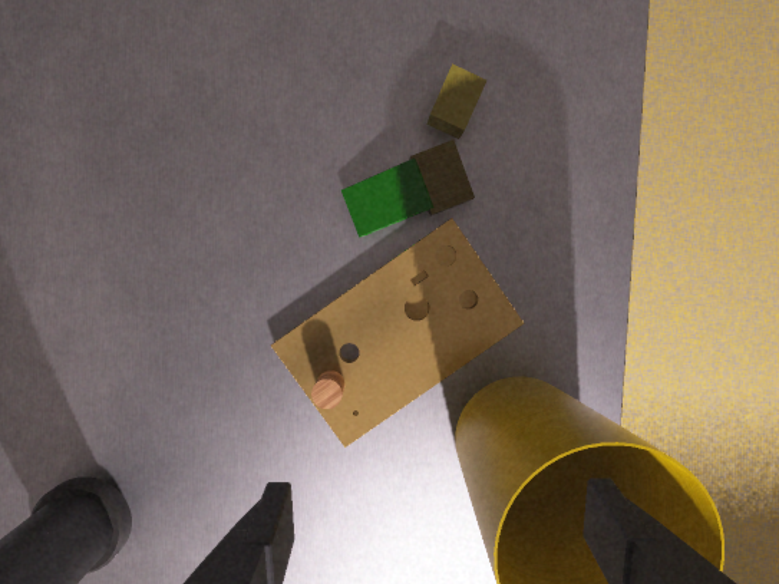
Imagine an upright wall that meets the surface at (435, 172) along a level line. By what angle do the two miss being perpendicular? about 0 degrees
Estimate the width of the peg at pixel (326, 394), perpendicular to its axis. about 3 centimetres
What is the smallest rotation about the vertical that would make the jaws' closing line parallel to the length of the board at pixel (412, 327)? about 34 degrees
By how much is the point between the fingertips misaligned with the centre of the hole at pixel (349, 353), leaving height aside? about 5 centimetres
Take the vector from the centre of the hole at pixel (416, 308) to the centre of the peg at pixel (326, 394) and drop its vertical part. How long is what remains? about 11 centimetres
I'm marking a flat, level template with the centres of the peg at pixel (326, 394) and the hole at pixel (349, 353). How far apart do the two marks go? about 3 centimetres
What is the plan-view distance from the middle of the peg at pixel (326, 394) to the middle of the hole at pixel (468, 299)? about 15 centimetres
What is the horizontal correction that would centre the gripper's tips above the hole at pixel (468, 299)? about 7 centimetres
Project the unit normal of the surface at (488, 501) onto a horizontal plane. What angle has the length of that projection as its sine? about 89 degrees
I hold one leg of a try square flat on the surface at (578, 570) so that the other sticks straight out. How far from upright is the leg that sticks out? about 88 degrees
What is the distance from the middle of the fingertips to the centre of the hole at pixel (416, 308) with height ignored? about 3 centimetres
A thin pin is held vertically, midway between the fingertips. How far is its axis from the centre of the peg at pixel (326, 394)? about 8 centimetres
